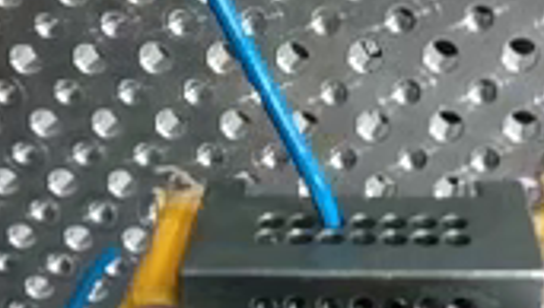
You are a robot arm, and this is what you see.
Is the spot at pixel (132,239) nearer to the camera than the spot at pixel (450,33), or the other way round?
the spot at pixel (450,33)

closer one? the spot at pixel (526,58) / the spot at pixel (116,96)
the spot at pixel (526,58)

Compare the spot at pixel (49,182) with the spot at pixel (443,147): which one is closer to the camera?
the spot at pixel (443,147)

i need the depth for the spot at pixel (23,96)
about 29.1 centimeters

Calculate the distance from the spot at pixel (450,33) to the spot at pixel (132,239).
about 12.4 centimeters

